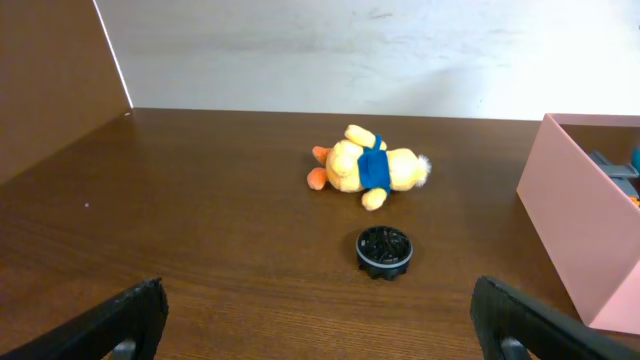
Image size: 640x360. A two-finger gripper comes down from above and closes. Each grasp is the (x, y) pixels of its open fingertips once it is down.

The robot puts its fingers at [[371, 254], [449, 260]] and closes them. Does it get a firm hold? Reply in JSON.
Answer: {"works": false, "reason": "finger_hits_object"}

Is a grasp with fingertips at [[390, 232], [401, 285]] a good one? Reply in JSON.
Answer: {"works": true}

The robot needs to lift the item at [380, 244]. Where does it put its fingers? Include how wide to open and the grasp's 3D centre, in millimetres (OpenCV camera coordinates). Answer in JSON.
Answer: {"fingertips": [[345, 252], [422, 262]], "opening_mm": 73, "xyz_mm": [60, 74, 314]}

